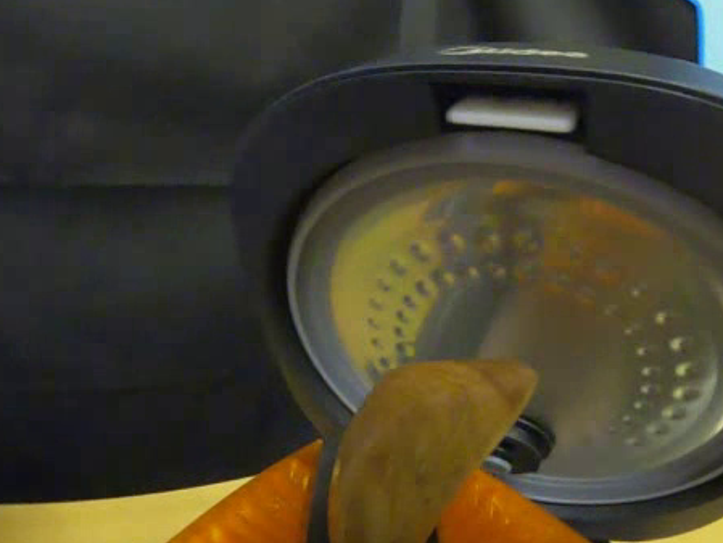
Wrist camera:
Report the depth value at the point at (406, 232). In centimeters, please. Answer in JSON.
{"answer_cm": 17.8}
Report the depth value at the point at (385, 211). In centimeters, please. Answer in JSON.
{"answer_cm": 17.3}
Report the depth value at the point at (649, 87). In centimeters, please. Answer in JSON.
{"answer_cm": 8.9}
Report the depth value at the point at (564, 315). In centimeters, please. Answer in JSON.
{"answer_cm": 16.3}
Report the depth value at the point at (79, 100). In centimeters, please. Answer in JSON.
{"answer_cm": 73.0}
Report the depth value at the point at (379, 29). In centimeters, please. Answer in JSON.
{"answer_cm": 99.8}
